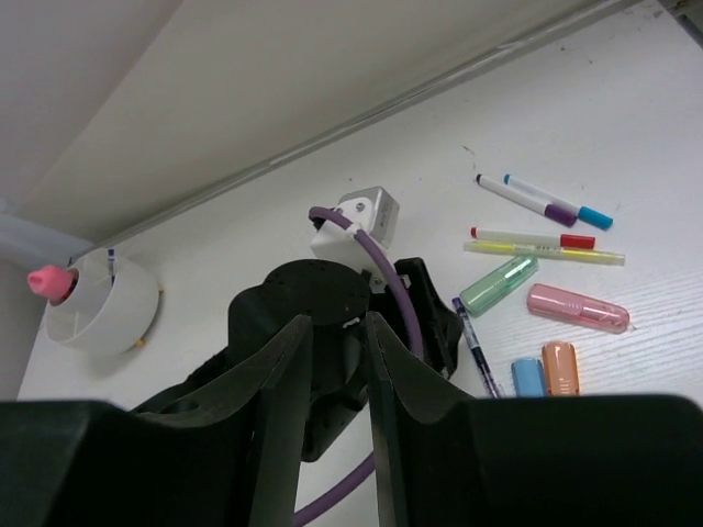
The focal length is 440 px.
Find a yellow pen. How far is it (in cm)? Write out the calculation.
Position in the image: (543, 251)
Edge pixels: (465, 244), (623, 259)
Apparent size = √((623 − 465)² + (259 − 244)²) = 159 px
True size ≈ 15.1 cm
Distance = focal length × true size / apparent size = 440 × 15.1 / 159 = 41.8 cm
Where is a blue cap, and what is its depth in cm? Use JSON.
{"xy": [591, 216], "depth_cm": 42.4}
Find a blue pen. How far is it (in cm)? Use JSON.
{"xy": [469, 335], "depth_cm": 43.1}
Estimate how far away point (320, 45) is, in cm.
57.3
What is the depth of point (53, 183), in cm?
76.8
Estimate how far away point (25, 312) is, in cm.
88.8
